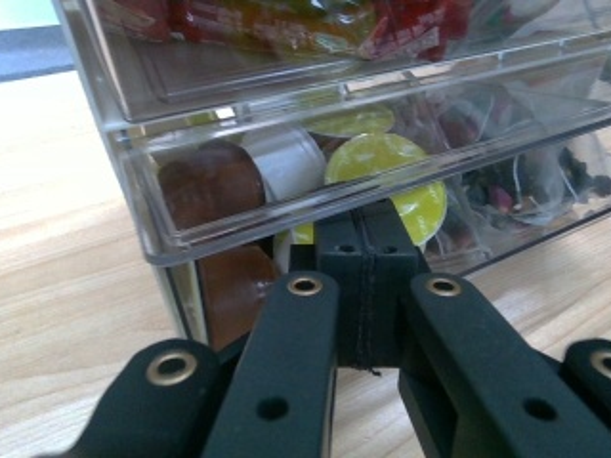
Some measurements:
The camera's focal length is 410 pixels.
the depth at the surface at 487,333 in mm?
63
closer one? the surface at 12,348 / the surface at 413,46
surface at 413,46
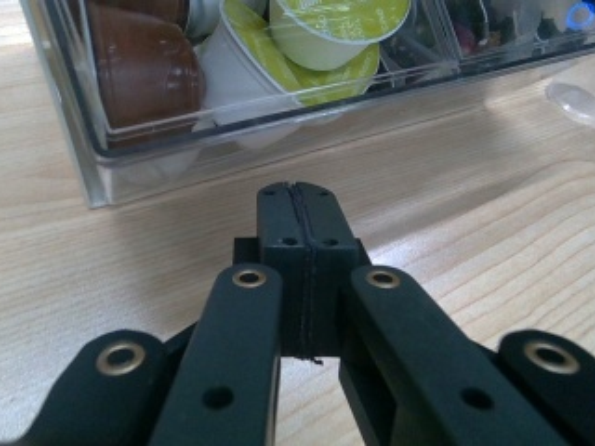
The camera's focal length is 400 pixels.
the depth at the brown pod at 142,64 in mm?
109
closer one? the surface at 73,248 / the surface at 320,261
surface at 320,261
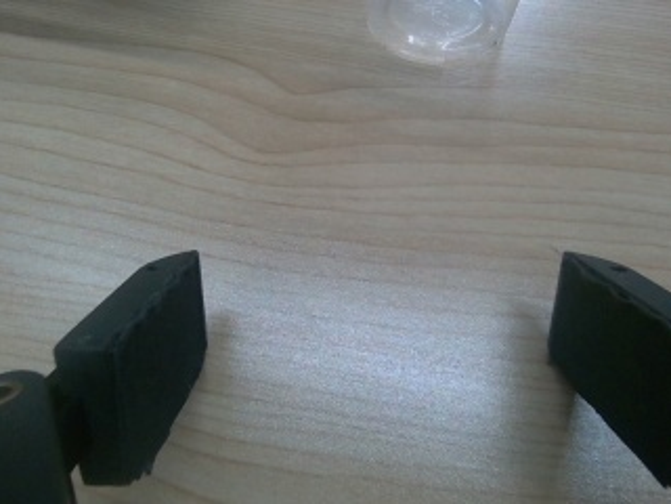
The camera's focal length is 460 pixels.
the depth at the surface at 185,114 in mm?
138
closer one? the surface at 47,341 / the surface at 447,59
surface at 47,341
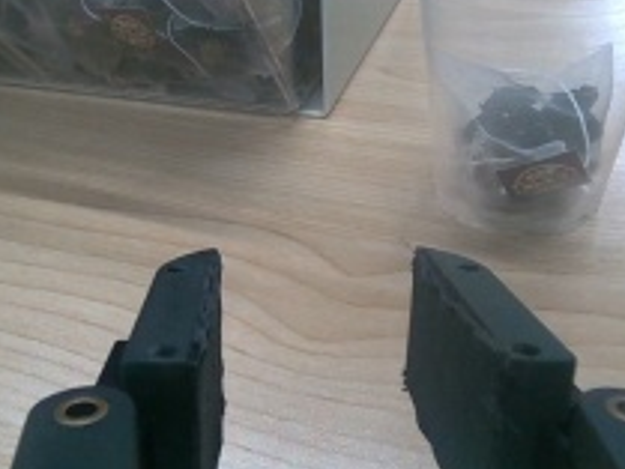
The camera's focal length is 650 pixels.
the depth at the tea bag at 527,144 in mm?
171
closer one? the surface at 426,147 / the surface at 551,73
surface at 551,73
